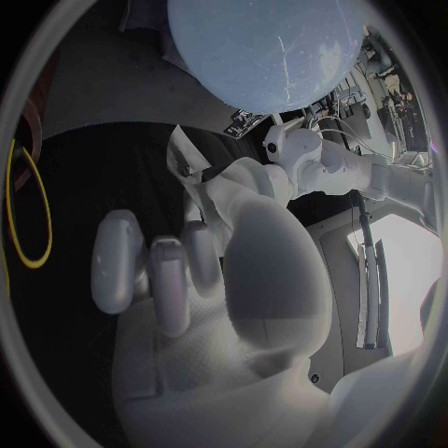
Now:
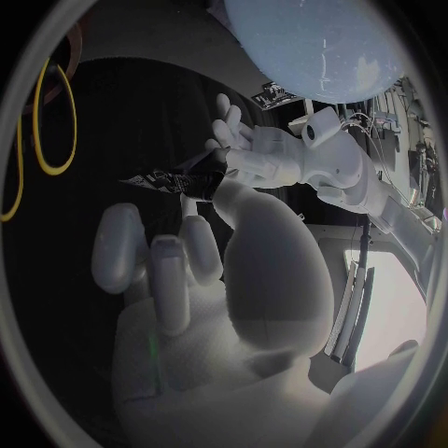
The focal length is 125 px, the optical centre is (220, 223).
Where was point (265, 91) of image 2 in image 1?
[235, 120]
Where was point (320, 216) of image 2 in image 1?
[314, 215]
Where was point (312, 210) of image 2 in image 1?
[305, 213]
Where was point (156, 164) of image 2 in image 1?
[145, 224]
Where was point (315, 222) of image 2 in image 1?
[312, 223]
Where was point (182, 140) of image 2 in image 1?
[166, 193]
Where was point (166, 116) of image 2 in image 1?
[147, 173]
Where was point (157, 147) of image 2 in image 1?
[143, 206]
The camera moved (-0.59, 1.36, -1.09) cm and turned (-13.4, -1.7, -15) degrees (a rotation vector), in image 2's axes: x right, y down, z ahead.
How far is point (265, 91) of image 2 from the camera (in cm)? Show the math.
In image 1: (235, 120)
Lens distortion: too large to triangulate
Estimated depth ~ 35.5 cm
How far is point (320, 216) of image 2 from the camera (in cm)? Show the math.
In image 1: (314, 215)
Lens distortion: too large to triangulate
Estimated depth ~ 233.3 cm
